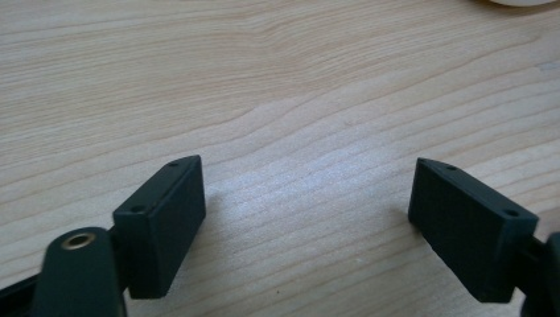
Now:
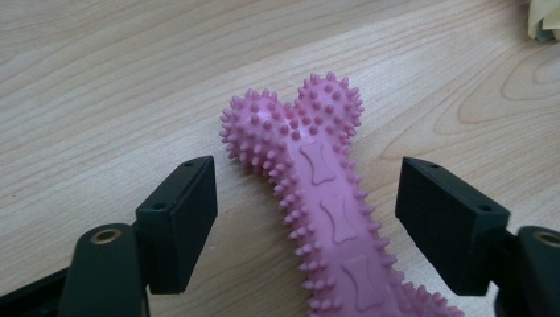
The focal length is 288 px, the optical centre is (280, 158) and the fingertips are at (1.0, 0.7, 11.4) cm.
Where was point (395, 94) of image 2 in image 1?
out of view
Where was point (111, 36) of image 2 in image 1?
[358, 94]
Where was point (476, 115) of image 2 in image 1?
out of view
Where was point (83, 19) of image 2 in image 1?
[322, 72]
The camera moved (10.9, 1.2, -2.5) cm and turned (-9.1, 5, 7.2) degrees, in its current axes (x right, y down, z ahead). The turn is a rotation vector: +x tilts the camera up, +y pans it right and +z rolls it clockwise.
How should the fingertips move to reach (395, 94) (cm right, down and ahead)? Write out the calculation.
In image 1: out of view, so can't triangulate
Depth ≈ 14.4 cm
Right of the camera = (x - centre x) * depth / focal length = (395 - 280) * 14.4 / 288 = 5.8 cm
Down from the camera = (y - centre y) * depth / focal length = (94 - 158) * 14.4 / 288 = -3.2 cm
Offset = (right, down, depth) - fingertips = (5.8, -3.2, 14.4) - (1.0, 0.7, 11.4) = (4.8, -3.9, 3.0) cm
Between the fingers? no
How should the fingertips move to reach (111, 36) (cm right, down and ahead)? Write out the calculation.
In image 1: (358, 94)
Lens distortion: small
Corrected for the turn = (358, 94) rotated by (9.1, -5, -7.2) degrees = (323, 37)
Parallax in x = 323 - 111 = 212 px
Pixels from centre = 323 - 280 = 43 px
Depth = (focal length * move right - pixels from centre * move ahead) / parallax = (288 * 10.9 - 43 * (-2.5)) / 212 = (3139.2 - (-107.5)) / 212 = 3246.7 / 212 = 15.3 cm
Right of the camera ≈ -9.1 cm
Down from the camera ≈ -6.6 cm
Offset = (right, down, depth) - fingertips = (-9.1, -6.6, 15.3) - (1.0, 0.7, 11.4) = (-10.1, -7.3, 3.9) cm
Between the fingers? no
